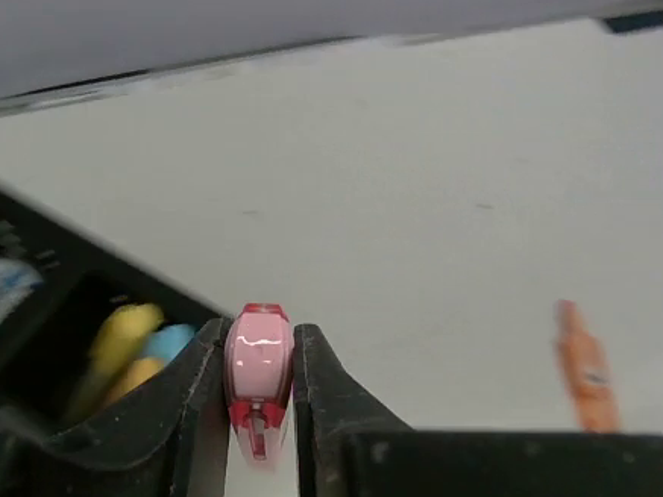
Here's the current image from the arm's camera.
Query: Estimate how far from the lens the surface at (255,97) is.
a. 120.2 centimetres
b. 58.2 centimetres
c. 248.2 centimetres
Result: b.
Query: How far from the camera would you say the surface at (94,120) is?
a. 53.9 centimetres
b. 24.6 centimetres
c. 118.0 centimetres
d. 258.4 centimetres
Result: a.
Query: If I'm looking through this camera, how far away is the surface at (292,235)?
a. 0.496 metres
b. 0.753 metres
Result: a.
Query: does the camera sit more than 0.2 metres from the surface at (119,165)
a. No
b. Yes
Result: b.
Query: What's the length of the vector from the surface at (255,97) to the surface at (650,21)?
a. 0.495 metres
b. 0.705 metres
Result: a.
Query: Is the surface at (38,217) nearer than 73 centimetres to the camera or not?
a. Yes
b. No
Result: a.
